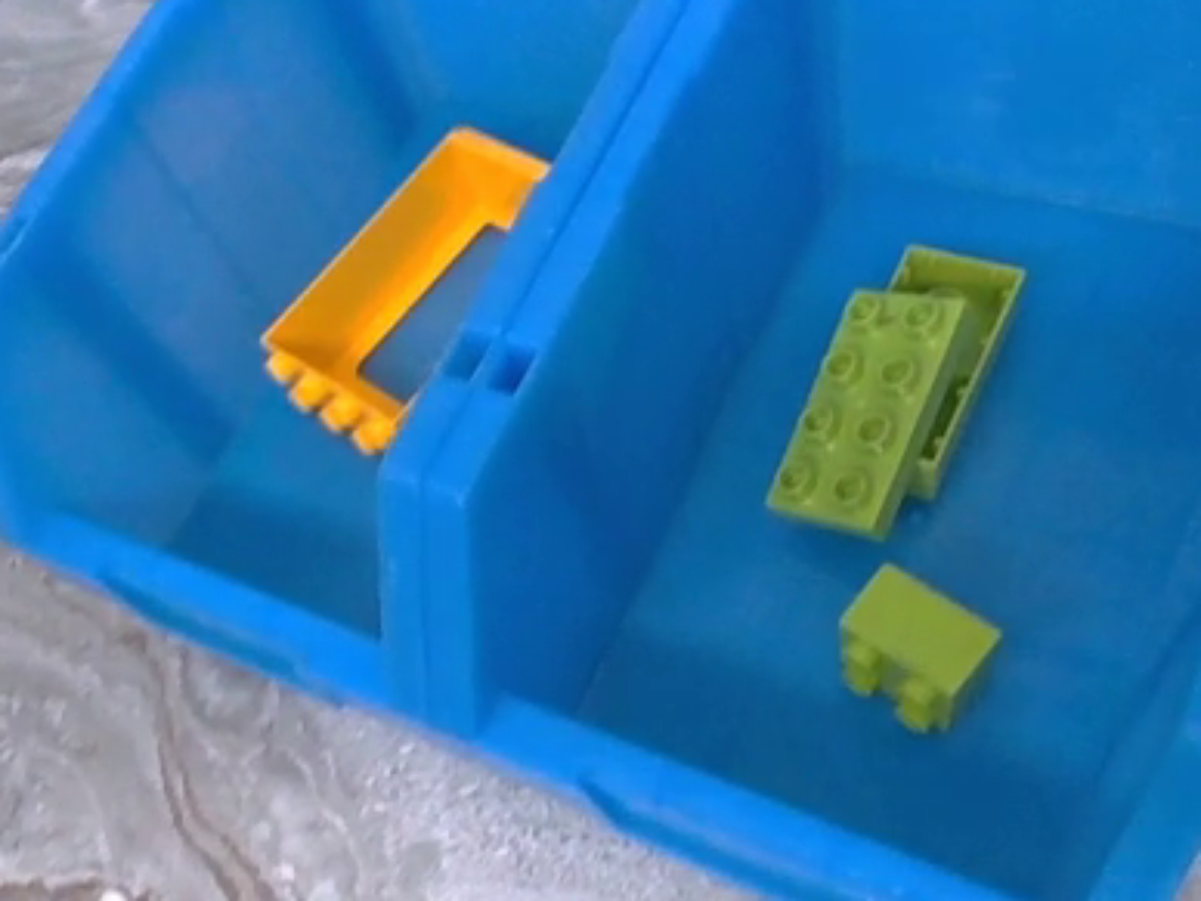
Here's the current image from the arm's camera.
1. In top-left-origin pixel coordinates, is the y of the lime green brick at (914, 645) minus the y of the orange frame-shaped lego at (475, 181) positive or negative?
positive
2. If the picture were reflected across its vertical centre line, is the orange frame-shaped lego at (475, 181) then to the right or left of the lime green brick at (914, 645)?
right
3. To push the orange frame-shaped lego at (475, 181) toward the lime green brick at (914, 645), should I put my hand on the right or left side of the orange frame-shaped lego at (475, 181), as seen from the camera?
left
